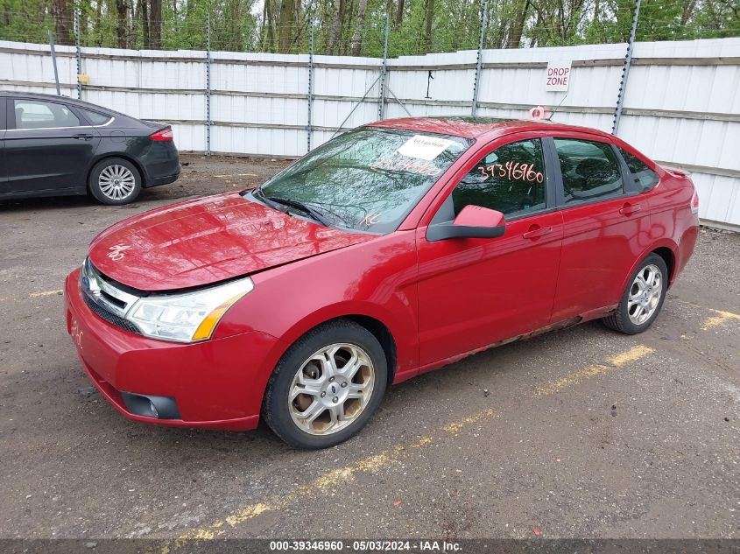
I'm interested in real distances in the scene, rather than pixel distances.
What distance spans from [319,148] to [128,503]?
2623mm

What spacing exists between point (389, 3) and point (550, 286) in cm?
2811

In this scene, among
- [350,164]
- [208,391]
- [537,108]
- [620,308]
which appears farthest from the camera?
[537,108]

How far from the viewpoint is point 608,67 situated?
9.10 meters

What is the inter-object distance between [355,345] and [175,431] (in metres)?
1.08

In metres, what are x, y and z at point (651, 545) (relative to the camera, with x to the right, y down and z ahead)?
(1.19, 1.13, 2.53)

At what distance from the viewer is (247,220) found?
332cm

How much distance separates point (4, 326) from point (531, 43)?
44.3 feet

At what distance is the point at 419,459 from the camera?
119 inches

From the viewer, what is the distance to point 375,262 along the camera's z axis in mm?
2965

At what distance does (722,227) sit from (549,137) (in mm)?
5861

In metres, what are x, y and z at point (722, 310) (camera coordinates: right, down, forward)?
(3.23, 0.30, 5.47)

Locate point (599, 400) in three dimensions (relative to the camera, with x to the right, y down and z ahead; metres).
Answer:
(1.42, 0.76, 3.71)

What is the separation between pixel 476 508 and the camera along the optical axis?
8.81 feet

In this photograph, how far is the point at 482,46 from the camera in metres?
10.8

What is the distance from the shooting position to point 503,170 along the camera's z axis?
3580 mm

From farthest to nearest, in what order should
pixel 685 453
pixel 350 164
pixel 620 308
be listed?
pixel 620 308 > pixel 350 164 > pixel 685 453

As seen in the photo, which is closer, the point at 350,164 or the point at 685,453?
the point at 685,453

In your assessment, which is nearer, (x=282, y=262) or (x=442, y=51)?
(x=282, y=262)

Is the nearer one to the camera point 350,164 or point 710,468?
point 710,468

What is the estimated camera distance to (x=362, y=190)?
11.4ft

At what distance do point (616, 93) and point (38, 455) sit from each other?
8.92 metres

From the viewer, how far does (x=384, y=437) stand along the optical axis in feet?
10.5
